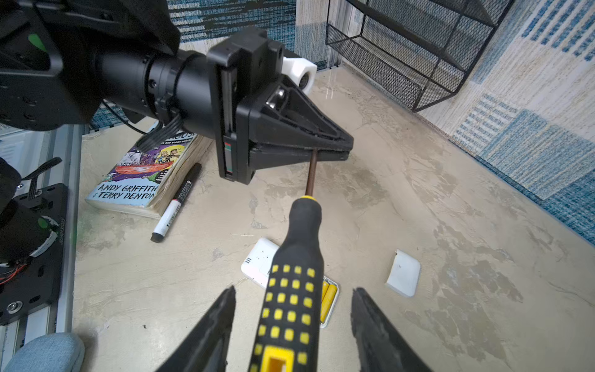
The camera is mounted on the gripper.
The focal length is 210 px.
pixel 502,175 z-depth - 17.3 inches
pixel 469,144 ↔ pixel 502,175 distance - 3.4 inches
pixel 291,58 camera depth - 8.4 inches
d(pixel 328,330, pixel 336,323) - 0.5 inches
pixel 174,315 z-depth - 10.3 inches
